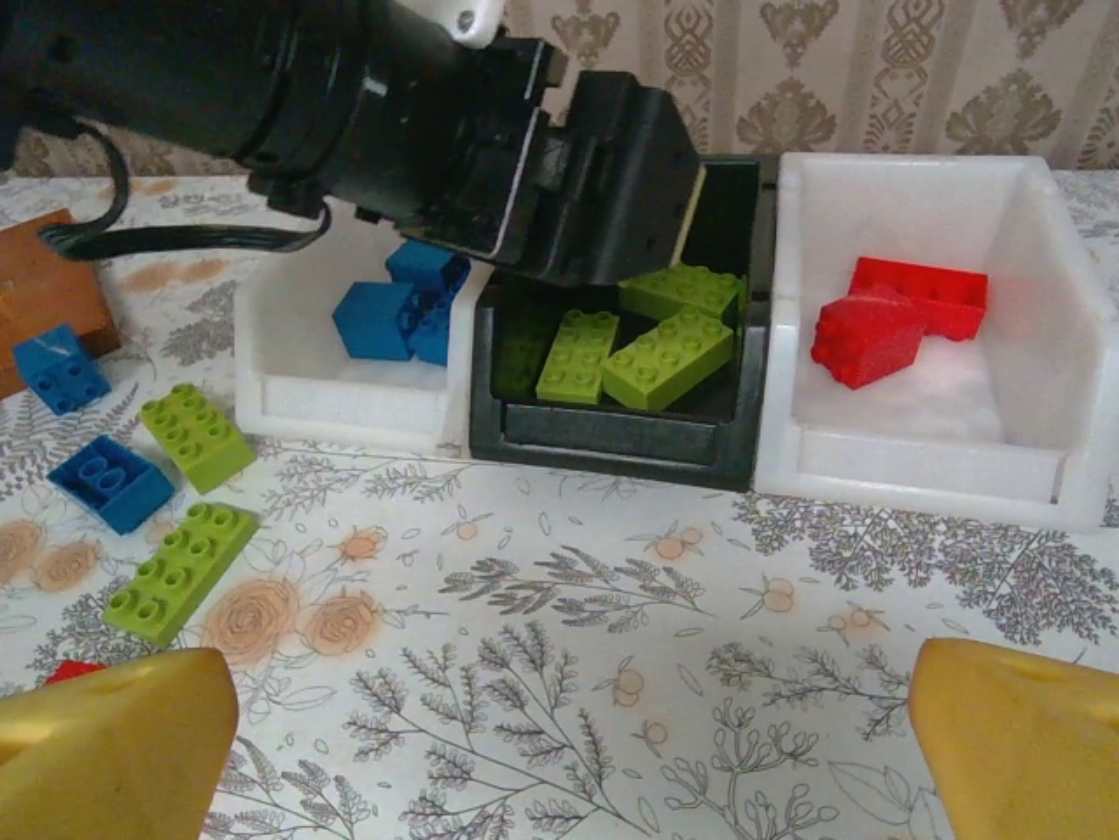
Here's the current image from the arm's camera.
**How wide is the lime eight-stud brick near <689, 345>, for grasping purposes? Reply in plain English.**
I'd say 3.5 cm.

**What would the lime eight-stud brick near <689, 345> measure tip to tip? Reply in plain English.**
I'd guess 6.8 cm.

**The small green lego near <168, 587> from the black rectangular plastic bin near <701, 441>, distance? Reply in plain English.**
They're about 23.1 cm apart.

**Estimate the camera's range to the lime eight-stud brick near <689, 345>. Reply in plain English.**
About 33.7 cm.

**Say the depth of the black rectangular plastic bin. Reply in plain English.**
It's roughly 27.4 cm from the lens.

